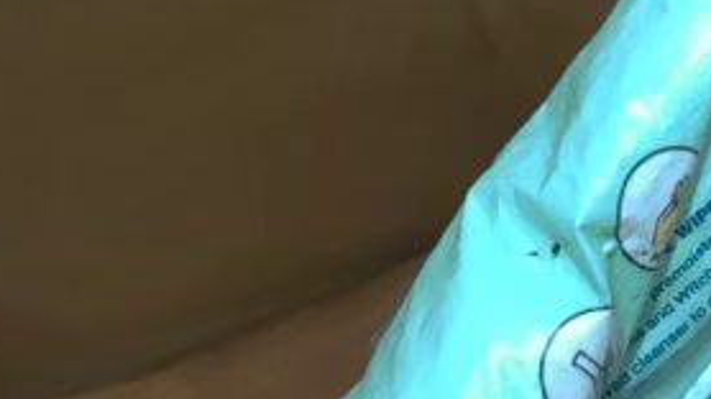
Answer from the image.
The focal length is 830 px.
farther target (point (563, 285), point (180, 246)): point (180, 246)
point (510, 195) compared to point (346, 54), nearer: point (510, 195)
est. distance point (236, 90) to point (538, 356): 0.30 m
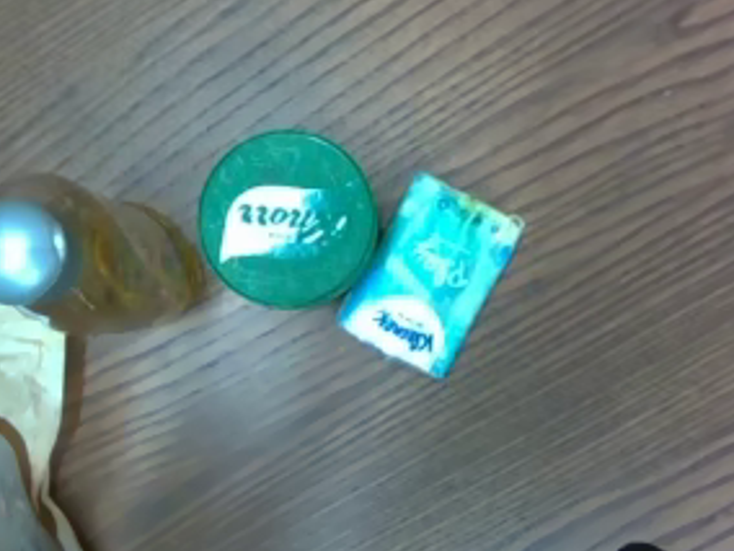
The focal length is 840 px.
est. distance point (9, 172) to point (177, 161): 0.08 m
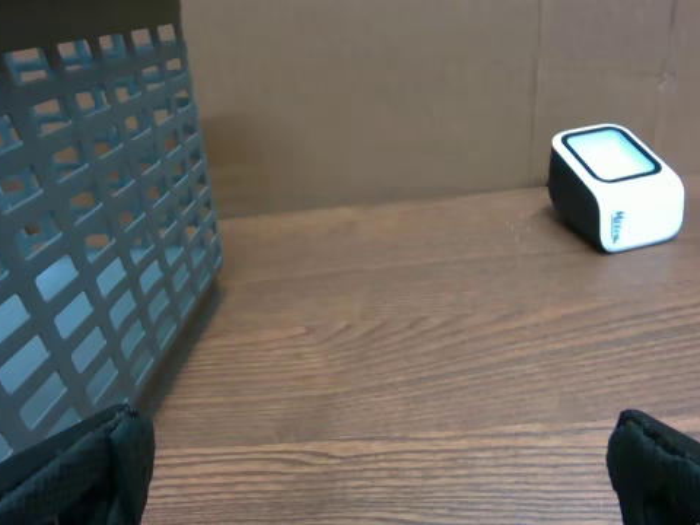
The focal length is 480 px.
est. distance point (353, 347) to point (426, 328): 0.06 m
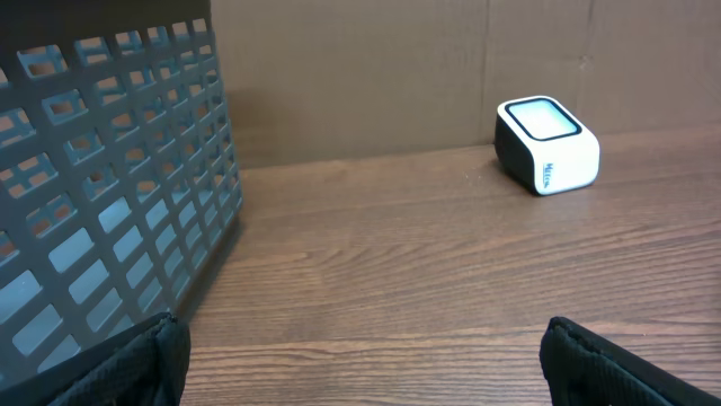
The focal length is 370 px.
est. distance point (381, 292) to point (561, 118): 0.33 m
